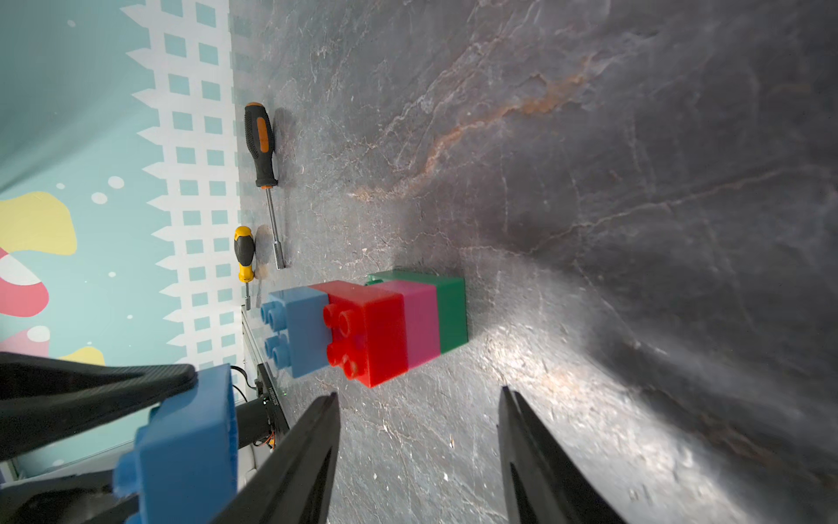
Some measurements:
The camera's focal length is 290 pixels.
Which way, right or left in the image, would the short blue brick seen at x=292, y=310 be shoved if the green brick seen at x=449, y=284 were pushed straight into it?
left
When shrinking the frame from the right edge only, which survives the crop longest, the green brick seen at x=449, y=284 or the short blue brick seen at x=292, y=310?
the short blue brick
